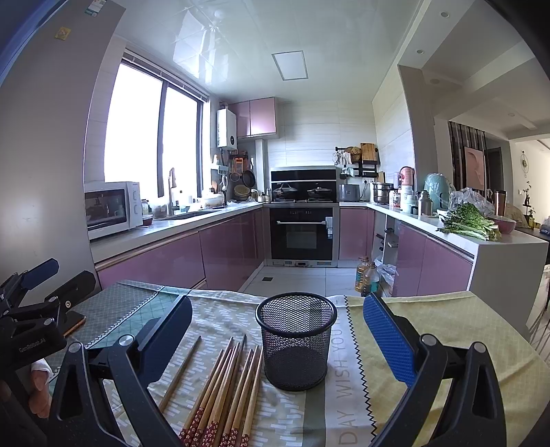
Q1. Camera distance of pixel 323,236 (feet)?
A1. 8.0 feet

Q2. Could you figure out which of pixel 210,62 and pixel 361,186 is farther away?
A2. pixel 361,186

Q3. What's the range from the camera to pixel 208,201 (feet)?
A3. 7.1 feet

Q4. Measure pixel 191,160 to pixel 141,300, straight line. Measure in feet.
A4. 7.2 feet

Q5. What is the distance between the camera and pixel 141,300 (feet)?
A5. 1.3 feet

